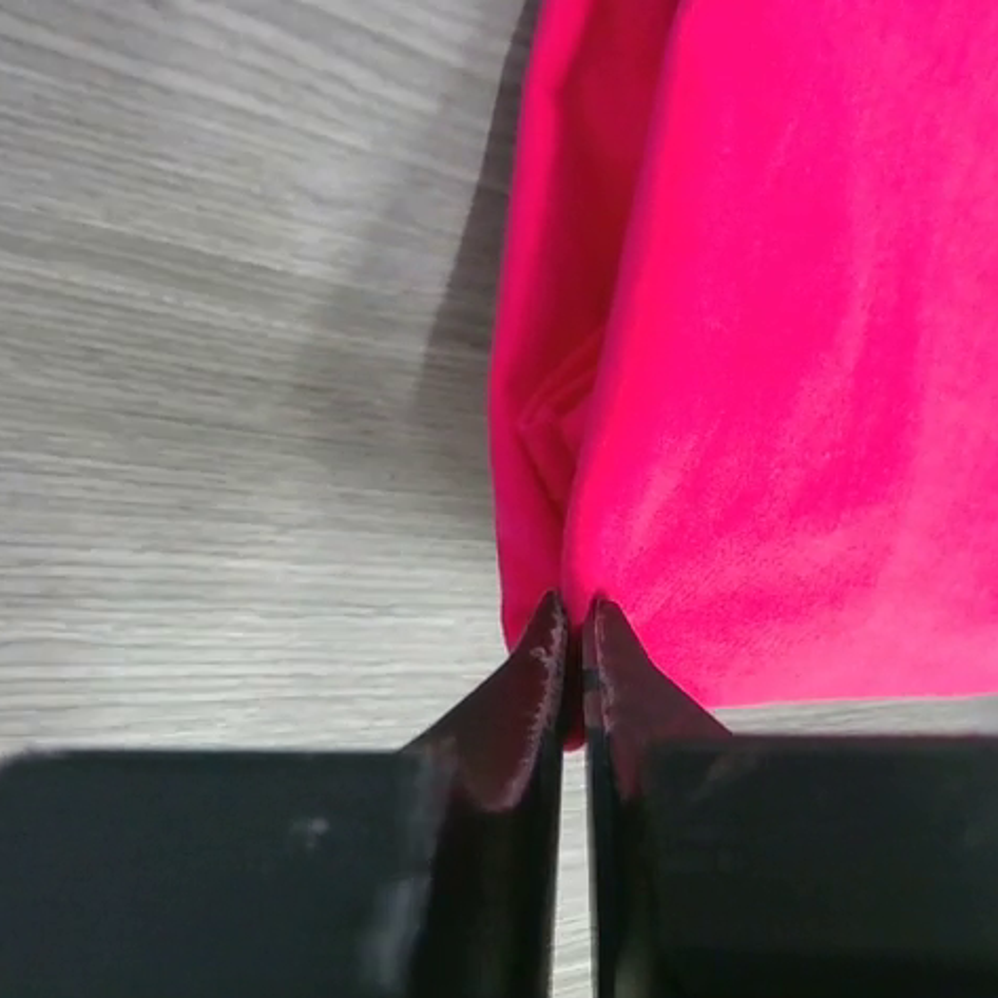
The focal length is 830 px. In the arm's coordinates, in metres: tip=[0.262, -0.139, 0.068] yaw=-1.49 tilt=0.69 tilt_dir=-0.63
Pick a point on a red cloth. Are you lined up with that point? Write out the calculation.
Red cloth: at (885, 285)
Where the gripper would land, going straight down: (534, 571)
Offset right in the image ≈ 0.099 m
Offset up in the image ≈ 0.050 m
Image right, in the arm's axes = (cos(yaw), sin(yaw)) = (cos(-1.49), sin(-1.49)) = (0.081, -0.997)
Image up, in the arm's axes = (-sin(yaw), cos(yaw)) = (0.997, 0.081)
Move = offset right × image right + offset up × image up = 0.099 × (0.081, -0.997) + 0.050 × (0.997, 0.081) = (0.058, -0.095) m
Goal = tip + move = (0.262, -0.139) + (0.058, -0.095) = (0.320, -0.234) m
Length of the move = √(0.058² + (-0.095)²) = 0.111 m
Lined up (within 0.02 m)? 0.111 ≥ 0.02, so no
